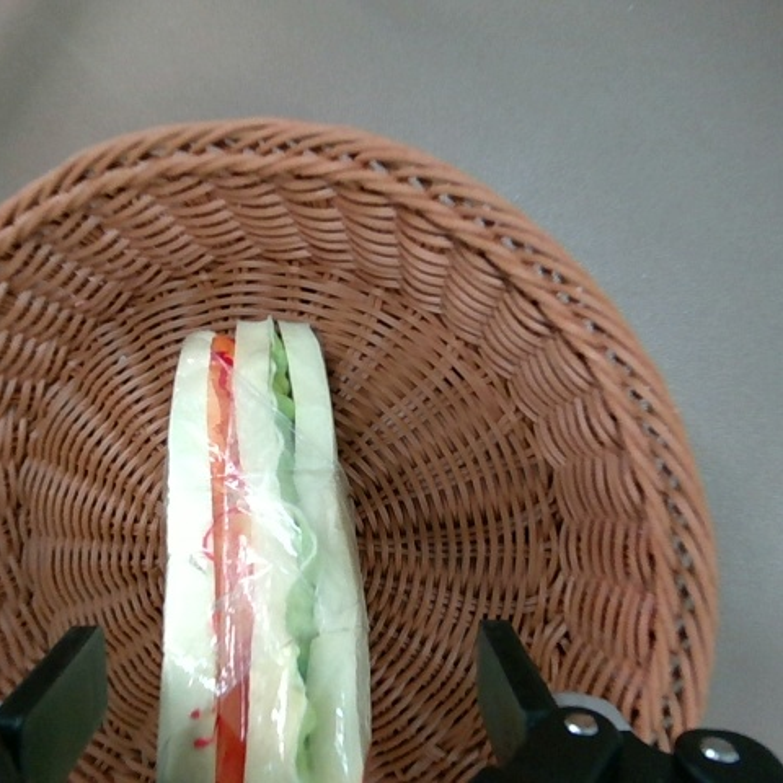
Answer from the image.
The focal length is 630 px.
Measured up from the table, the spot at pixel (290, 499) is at 80 millimeters.
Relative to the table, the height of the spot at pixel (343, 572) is 87 millimeters.
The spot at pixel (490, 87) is 0 millimeters above the table.
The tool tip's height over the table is 93 millimeters.
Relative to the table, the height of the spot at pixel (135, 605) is 16 millimeters.
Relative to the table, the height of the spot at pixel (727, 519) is 0 millimeters.
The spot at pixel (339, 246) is 24 millimeters above the table.
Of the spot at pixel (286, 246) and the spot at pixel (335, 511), the spot at pixel (286, 246) is lower.
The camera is 248 millimeters above the table.
